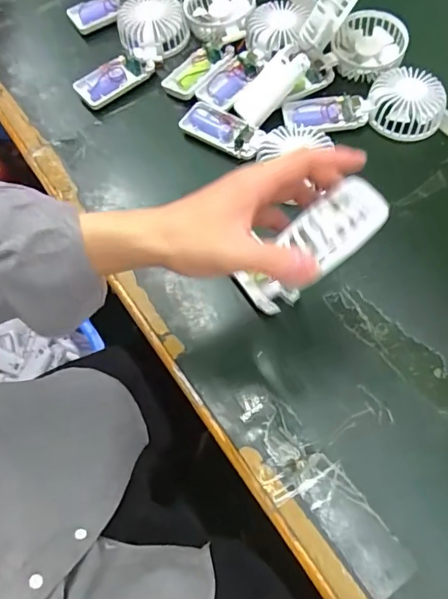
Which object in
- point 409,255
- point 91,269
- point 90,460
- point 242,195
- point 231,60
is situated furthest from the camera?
point 231,60

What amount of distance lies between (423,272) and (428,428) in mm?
156

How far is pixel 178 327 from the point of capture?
1.544ft

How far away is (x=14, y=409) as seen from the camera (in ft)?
1.75

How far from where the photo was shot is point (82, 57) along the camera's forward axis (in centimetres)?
63.4

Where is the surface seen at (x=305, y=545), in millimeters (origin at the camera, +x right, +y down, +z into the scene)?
(67, 201, 380)

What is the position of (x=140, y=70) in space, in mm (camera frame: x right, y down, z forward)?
(-98, -275, 593)

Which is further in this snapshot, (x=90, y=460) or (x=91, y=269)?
(x=90, y=460)

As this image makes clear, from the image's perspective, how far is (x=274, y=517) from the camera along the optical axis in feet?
1.28

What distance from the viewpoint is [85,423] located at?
549mm

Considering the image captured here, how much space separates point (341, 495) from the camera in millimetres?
391

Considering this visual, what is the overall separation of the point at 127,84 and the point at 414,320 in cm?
42.9

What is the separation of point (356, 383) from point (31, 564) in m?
0.32

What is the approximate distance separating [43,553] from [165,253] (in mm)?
296

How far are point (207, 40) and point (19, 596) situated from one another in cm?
61.7

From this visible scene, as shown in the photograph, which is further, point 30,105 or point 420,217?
point 30,105

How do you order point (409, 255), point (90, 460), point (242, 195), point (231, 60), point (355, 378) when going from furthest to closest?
point (231, 60), point (90, 460), point (409, 255), point (355, 378), point (242, 195)

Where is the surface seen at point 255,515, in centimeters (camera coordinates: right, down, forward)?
(4.1, 27.3, 59.4)

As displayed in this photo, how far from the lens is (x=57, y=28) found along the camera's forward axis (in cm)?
65.6

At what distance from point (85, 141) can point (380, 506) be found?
1.613 ft

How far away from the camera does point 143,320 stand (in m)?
0.48

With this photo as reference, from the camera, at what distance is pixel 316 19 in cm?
51.3
